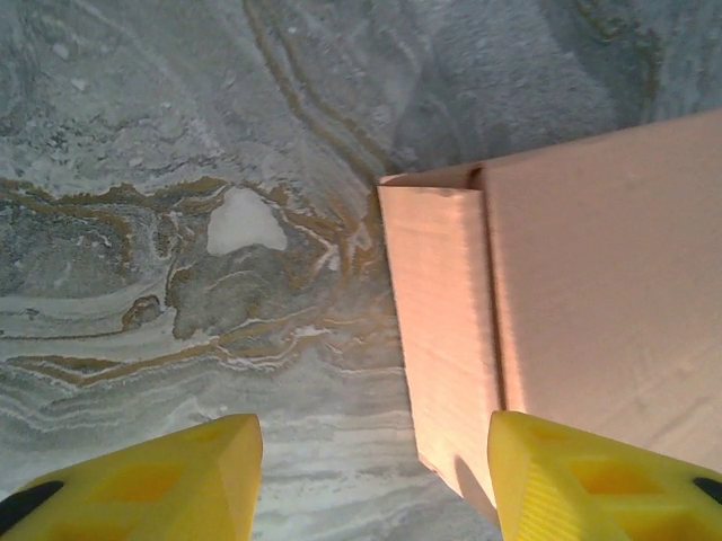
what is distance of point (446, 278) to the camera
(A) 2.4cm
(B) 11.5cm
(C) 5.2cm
B
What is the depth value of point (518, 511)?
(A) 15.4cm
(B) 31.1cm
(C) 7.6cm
C
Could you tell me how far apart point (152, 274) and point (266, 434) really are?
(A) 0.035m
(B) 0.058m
B
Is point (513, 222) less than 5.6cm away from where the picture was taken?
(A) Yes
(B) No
B
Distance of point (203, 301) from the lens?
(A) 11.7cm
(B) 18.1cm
A
